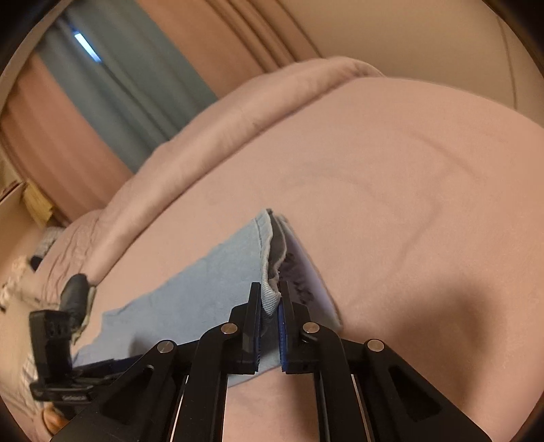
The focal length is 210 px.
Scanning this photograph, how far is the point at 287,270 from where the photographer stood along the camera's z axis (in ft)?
0.607

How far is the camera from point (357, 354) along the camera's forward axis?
0.213ft

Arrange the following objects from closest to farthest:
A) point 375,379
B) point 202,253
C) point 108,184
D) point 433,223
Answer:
point 375,379
point 433,223
point 202,253
point 108,184

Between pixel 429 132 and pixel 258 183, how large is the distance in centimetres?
27.0

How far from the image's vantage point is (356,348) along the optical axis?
68mm

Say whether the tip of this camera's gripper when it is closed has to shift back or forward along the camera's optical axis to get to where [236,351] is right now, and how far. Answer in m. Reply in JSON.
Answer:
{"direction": "back", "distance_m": 0.060}

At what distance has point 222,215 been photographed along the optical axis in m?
0.329

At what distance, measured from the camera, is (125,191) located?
0.999 m

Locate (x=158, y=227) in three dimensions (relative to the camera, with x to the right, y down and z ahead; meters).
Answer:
(-0.296, -0.012, 0.504)

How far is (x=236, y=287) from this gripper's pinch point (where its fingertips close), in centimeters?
8.6

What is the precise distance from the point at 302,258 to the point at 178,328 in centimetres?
16.5

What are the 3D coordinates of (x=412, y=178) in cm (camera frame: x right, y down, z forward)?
(14.4, -5.5, 17.5)

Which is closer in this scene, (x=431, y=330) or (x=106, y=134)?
(x=431, y=330)

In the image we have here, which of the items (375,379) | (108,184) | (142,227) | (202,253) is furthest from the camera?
(108,184)

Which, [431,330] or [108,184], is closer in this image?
[431,330]

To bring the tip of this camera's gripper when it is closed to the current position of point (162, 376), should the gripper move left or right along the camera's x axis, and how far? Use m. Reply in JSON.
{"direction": "left", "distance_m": 0.036}

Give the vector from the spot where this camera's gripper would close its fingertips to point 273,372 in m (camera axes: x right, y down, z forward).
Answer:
(0.001, 0.071, 0.008)

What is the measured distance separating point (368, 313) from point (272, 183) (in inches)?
9.09

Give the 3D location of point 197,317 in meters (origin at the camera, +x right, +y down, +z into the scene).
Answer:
(-0.081, 0.094, 0.209)

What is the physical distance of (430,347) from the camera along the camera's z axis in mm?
87

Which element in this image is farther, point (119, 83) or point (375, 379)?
point (119, 83)

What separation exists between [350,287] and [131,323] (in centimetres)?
35.0

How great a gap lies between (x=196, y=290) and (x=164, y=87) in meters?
1.370

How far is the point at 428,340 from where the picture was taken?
90 mm

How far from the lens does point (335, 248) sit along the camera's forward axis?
7.10 inches

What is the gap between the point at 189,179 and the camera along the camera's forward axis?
0.550 metres

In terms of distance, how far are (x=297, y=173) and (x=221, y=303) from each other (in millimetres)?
198
